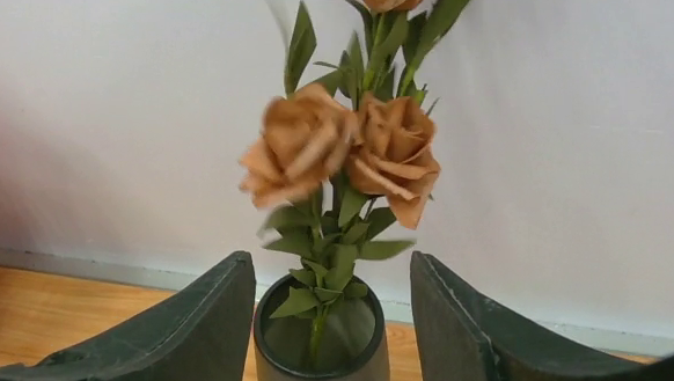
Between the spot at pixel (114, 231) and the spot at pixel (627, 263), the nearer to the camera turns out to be the spot at pixel (627, 263).
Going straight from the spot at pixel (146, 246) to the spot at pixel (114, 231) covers 0.036 m.
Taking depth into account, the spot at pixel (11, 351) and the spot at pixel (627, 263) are 0.584 m apart.
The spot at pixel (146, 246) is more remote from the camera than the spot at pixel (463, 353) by 0.443 m.
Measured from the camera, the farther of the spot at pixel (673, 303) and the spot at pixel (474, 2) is the spot at pixel (673, 303).
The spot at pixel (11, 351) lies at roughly 0.481 m from the camera.
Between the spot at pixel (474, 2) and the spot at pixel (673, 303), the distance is 0.349 m.
